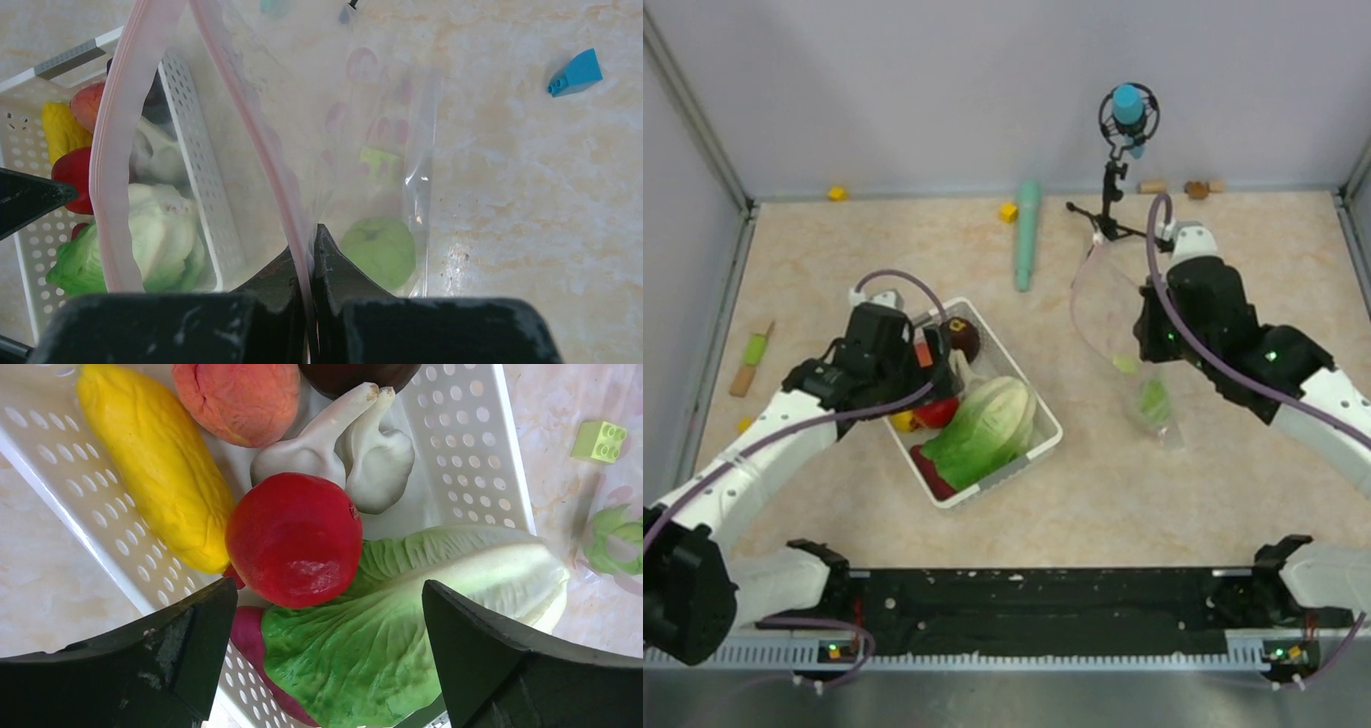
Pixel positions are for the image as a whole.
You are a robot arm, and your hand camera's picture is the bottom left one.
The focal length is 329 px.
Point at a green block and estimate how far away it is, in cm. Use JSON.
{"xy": [599, 440], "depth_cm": 29.6}
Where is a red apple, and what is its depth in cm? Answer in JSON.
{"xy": [294, 538], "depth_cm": 15.3}
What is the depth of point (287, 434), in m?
0.212
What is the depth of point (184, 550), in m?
0.181
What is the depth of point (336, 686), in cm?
18.3
